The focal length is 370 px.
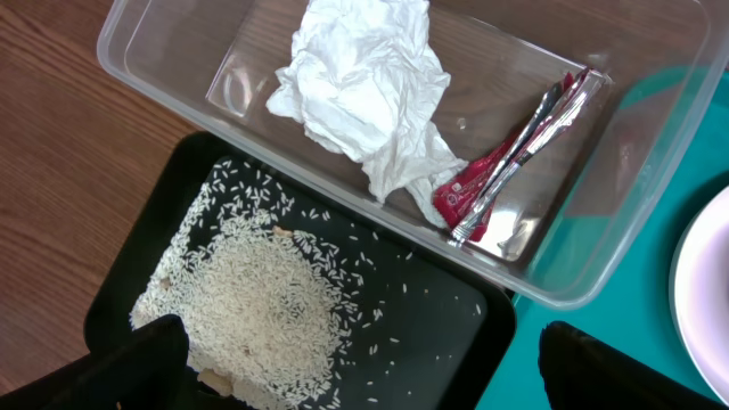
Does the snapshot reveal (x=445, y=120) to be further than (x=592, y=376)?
Yes

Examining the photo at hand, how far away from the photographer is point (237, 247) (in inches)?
11.92

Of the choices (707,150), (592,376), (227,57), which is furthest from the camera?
(227,57)

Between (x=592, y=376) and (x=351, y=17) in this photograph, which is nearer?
(x=592, y=376)

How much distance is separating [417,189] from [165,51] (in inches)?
8.02

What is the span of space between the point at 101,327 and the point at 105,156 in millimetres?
148

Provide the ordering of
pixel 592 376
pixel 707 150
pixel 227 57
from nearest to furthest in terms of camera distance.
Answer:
pixel 592 376, pixel 707 150, pixel 227 57

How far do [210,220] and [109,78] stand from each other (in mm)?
168

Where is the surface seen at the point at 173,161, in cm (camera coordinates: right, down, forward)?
(-14.3, -3.4, 27.4)

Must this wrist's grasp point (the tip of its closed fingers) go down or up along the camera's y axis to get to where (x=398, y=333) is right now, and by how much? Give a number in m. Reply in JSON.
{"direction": "down", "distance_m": 0.063}

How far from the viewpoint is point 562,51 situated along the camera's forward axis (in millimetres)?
282

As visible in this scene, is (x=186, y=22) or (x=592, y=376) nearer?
(x=592, y=376)

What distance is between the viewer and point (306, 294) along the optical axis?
0.292 meters

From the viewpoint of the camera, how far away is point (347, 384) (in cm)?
28.4

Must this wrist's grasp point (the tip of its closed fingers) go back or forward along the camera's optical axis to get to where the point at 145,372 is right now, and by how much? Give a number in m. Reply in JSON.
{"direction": "back", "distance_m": 0.018}

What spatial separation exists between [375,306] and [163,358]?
21.3cm

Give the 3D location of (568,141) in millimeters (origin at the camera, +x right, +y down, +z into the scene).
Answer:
(153, -49, 276)

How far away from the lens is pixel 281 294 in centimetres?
29.5

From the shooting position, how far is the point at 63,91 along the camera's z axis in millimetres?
340

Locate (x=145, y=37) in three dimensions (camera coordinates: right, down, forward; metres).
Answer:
(-0.145, -0.111, 0.240)

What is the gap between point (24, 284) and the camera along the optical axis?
33.1 centimetres

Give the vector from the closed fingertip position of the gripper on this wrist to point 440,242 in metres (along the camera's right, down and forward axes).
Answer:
(0.041, -0.015, 0.102)

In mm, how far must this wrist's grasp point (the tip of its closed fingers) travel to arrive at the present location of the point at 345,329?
202

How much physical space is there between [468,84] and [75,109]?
351mm

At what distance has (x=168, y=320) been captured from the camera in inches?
3.45

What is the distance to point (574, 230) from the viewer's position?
23.6 centimetres

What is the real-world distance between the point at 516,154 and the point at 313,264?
0.170 metres
